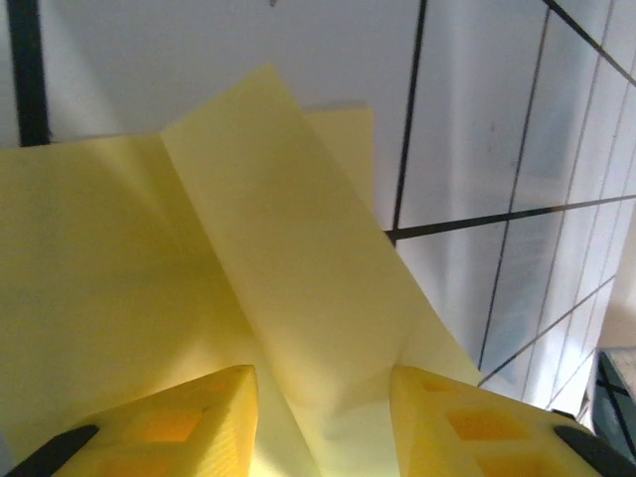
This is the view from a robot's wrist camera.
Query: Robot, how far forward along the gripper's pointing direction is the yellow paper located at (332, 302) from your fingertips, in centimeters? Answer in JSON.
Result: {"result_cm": 0.5}
